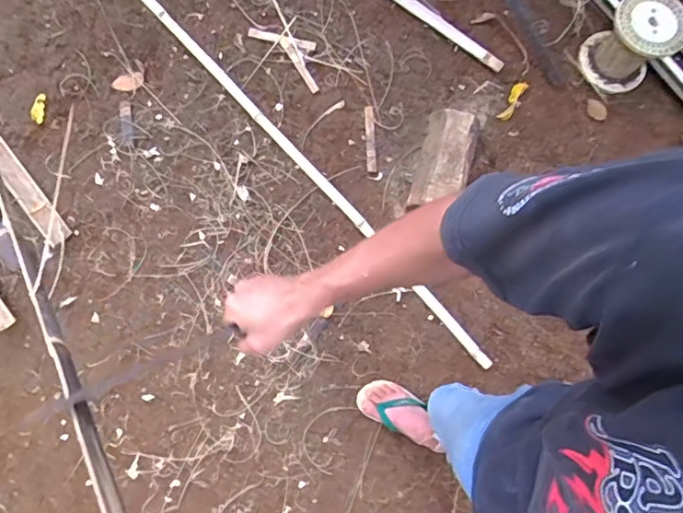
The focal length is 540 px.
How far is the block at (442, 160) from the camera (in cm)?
146.9
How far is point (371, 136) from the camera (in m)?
1.555
